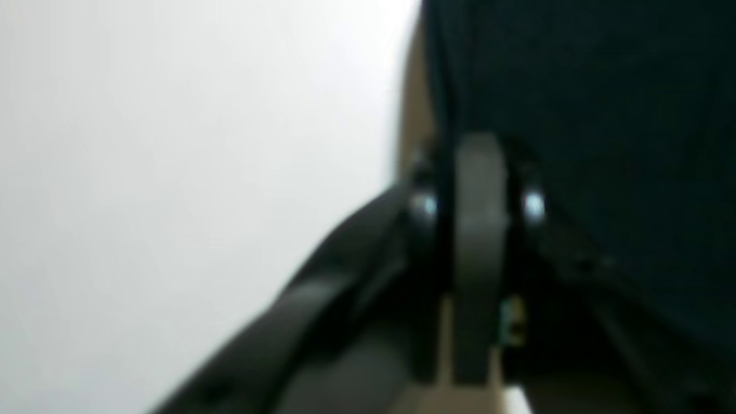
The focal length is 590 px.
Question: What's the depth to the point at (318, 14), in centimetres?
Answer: about 17.7 cm

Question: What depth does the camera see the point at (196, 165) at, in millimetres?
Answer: about 175 mm

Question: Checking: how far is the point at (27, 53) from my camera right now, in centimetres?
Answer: about 18.1 cm

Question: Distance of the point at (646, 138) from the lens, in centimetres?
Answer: about 16.1 cm

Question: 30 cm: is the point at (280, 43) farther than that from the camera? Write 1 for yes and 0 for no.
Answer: 0

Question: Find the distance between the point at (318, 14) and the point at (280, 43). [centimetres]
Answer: about 1.4 cm

